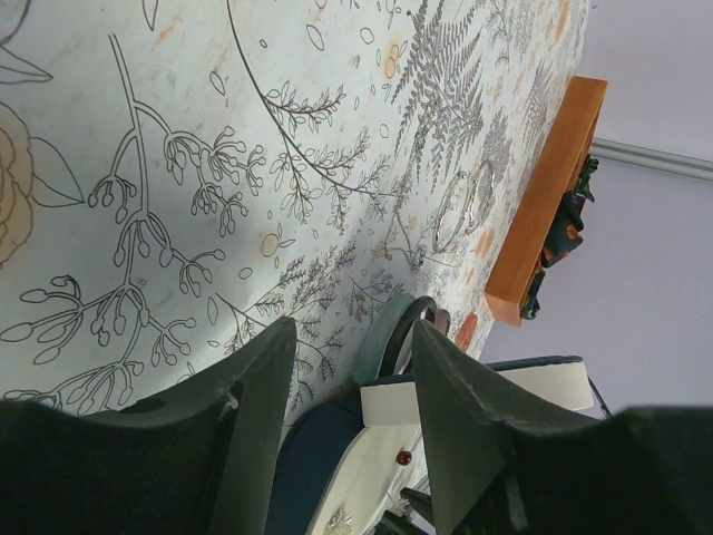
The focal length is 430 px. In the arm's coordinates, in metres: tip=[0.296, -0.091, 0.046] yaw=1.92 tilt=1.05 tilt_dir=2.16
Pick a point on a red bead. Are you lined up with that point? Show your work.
Red bead: pixel (404, 457)
Where the gripper would land if lowered straight down: (267, 292)
Gap right in the picture ~ 0.067 m
Gap up in the picture ~ -0.192 m
Picture right, in the arm's axes = (cos(yaw), sin(yaw)) = (cos(1.92), sin(1.92)) = (-0.342, 0.940)
Picture up, in the arm's axes = (-sin(yaw), cos(yaw)) = (-0.940, -0.342)
Move = gap right * picture right + gap up * picture up = 0.067 * (-0.342, 0.940) + (-0.192) * (-0.940, -0.342) = (0.158, 0.129) m
Goal = tip + move = (0.296, -0.091) + (0.158, 0.129) = (0.454, 0.038) m
Length of the move = sqrt(0.158**2 + 0.129**2) = 0.204 m
Lined up (within 0.02 m)? 0.204 >= 0.02, so no
